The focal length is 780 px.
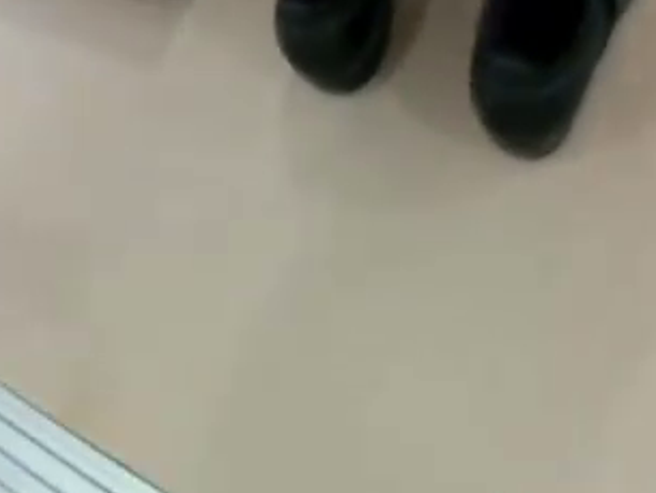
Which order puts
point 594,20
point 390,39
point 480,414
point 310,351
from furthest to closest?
point 390,39 > point 310,351 > point 480,414 > point 594,20

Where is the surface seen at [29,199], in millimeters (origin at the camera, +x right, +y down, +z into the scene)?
(-254, -43, 634)

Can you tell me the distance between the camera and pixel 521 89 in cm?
44.0

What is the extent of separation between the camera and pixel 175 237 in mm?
582

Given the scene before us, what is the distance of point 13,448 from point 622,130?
0.639 m

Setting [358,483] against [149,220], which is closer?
[358,483]

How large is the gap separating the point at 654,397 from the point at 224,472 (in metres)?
0.295

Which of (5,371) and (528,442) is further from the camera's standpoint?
(5,371)

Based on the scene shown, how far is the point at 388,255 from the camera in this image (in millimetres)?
532

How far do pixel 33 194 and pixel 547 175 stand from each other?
16.35 inches

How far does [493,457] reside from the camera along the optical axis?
0.480m

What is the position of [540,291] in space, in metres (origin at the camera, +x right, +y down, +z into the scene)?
(0.139, 0.028, 0.497)

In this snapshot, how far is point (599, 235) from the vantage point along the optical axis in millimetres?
493

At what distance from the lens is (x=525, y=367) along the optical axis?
488mm

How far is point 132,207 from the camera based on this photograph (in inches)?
23.65

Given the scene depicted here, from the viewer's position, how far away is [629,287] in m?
0.480

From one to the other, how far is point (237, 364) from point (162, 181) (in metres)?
0.158

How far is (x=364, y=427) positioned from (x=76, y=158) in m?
0.328

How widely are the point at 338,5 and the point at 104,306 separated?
0.943ft

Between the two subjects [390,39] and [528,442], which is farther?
[390,39]

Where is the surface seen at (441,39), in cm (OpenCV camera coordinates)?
(8.5, -15.1, 55.8)

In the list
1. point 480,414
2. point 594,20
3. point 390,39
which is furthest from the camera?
point 390,39

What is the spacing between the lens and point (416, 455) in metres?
0.494
